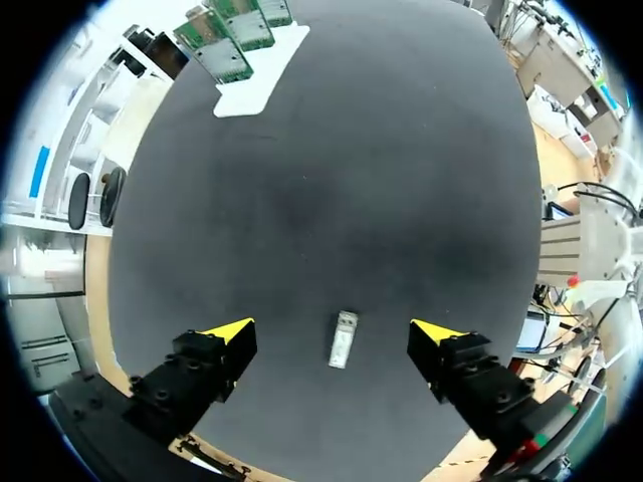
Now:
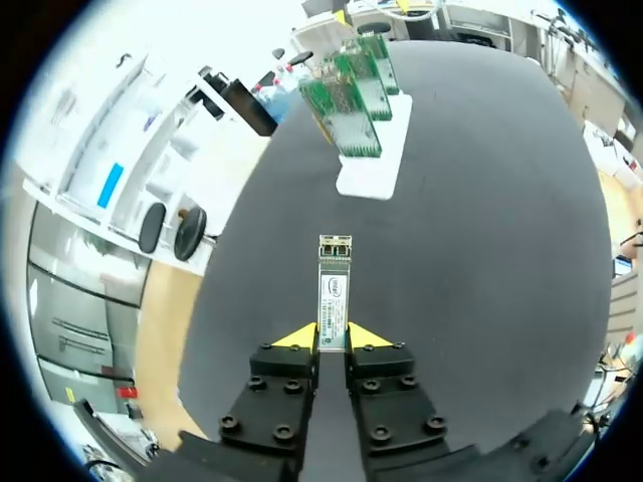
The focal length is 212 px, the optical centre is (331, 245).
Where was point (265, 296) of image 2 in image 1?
[155, 228]
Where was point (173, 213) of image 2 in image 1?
[97, 180]
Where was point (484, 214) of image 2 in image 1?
[359, 118]
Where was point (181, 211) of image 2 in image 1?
[104, 176]
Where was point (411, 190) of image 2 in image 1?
[282, 103]
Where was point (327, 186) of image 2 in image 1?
[207, 113]
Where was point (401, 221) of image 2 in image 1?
[267, 132]
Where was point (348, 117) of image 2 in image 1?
[215, 46]
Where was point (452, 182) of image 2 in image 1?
[327, 92]
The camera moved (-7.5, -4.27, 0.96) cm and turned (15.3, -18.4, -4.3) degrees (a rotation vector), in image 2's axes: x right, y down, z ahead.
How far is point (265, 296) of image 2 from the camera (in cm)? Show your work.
Match in image 1: (155, 228)
Lens distortion: too large to triangulate
Estimated depth ~ 28.5 cm
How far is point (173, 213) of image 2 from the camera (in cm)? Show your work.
Match in image 1: (97, 180)
Lens distortion: too large to triangulate
Estimated depth ~ 107.1 cm
